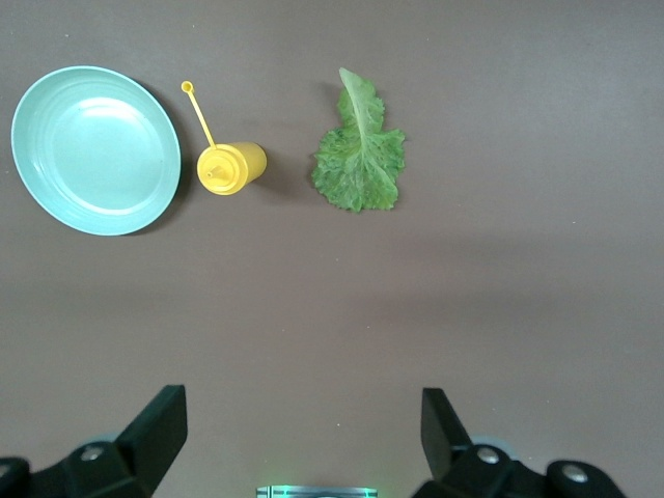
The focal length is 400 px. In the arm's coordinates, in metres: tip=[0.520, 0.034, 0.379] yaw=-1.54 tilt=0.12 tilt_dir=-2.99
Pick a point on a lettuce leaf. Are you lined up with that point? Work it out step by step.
Lettuce leaf: at (358, 168)
Where the gripper would land: (318, 228)
Gap right in the picture ≈ 0.050 m
Gap up in the picture ≈ 0.078 m
Picture right, in the arm's axes = (cos(yaw), sin(yaw)) = (cos(-1.54), sin(-1.54)) = (0.031, -1.000)
Picture up, in the arm's axes = (-sin(yaw), cos(yaw)) = (1.000, 0.031)
Move = gap right * picture right + gap up * picture up = 0.050 * (0.031, -1.000) + 0.078 * (1.000, 0.031) = (0.080, -0.048) m
New position = tip + move = (0.520, 0.034) + (0.080, -0.048) = (0.600, -0.014) m
Distance to move = sqrt(0.080^2 + (-0.048)^2) = 0.093 m
Lined up (within 0.02 m)? 0.093 >= 0.02, so no
